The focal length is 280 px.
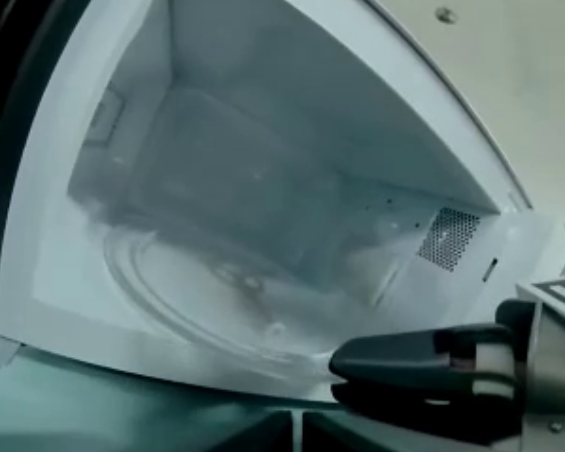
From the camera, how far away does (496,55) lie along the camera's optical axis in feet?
7.963

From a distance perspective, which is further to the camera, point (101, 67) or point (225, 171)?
point (225, 171)

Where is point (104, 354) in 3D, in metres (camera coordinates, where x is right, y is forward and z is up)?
(-0.097, 0.130, -0.066)

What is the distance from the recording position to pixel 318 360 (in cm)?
19.6

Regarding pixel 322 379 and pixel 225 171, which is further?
pixel 225 171

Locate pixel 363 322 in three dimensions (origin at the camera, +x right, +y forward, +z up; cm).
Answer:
(8.7, 28.6, -10.2)

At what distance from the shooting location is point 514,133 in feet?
8.511

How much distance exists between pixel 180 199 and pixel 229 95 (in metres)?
0.147

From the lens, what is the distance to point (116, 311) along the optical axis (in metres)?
0.136

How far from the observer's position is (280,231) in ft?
1.430

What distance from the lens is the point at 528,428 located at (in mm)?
75

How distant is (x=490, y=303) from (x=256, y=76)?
0.292 m

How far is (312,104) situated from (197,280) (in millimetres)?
180

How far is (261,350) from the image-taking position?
0.570 ft

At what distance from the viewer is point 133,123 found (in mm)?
297

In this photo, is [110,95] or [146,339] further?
[110,95]

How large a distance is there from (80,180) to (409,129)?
249 millimetres

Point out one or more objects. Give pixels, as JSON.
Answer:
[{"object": "table", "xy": [29, 407]}]
